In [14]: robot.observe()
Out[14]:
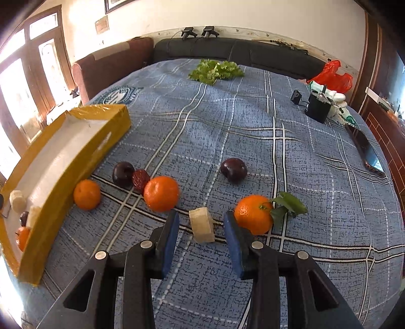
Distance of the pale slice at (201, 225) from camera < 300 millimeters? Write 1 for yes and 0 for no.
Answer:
1
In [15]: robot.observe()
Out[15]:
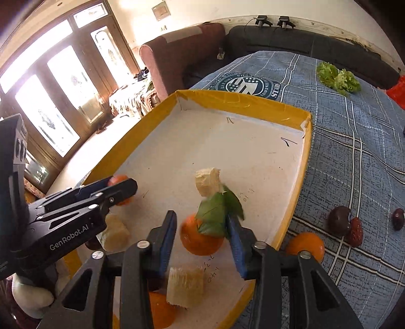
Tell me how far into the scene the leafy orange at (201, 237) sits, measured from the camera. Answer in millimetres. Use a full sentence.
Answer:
The estimated depth of the leafy orange at (201, 237) from the camera is 115 millimeters.
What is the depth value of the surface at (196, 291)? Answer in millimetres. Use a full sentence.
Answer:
The camera is separated from the surface at (196, 291) by 94 millimeters.
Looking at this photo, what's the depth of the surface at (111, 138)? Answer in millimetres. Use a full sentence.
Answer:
In this image, the depth of the surface at (111, 138) is roughly 1934 millimeters.
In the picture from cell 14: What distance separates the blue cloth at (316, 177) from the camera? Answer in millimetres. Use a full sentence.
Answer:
The blue cloth at (316, 177) sits 157 millimeters from the camera.
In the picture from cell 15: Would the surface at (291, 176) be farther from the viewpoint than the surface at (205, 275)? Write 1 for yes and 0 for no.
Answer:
1
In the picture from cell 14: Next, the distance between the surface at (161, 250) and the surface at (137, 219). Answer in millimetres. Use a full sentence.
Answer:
Taking depth into account, the surface at (161, 250) and the surface at (137, 219) are 83 millimeters apart.
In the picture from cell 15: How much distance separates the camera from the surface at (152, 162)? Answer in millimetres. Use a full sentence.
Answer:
Relative to the camera, the surface at (152, 162) sits at a depth of 214 millimeters.
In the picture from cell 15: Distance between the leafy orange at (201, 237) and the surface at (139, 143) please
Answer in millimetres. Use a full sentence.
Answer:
distance from the leafy orange at (201, 237) to the surface at (139, 143) is roughly 184 millimeters
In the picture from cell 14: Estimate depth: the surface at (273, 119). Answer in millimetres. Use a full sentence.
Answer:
The camera is separated from the surface at (273, 119) by 212 millimeters.
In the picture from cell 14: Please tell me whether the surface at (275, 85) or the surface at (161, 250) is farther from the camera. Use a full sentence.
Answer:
Out of the surface at (275, 85) and the surface at (161, 250), the one further from the camera is the surface at (275, 85).
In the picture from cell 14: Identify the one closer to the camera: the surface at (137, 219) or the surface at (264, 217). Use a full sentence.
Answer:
Comparing the surface at (137, 219) with the surface at (264, 217), the nearer to the camera is the surface at (264, 217).
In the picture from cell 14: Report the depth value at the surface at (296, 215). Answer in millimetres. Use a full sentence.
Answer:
The scene depth at the surface at (296, 215) is 129 millimeters.
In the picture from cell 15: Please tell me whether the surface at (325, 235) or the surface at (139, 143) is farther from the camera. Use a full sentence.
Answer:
Given the surface at (325, 235) and the surface at (139, 143), the farther one from the lens is the surface at (139, 143).
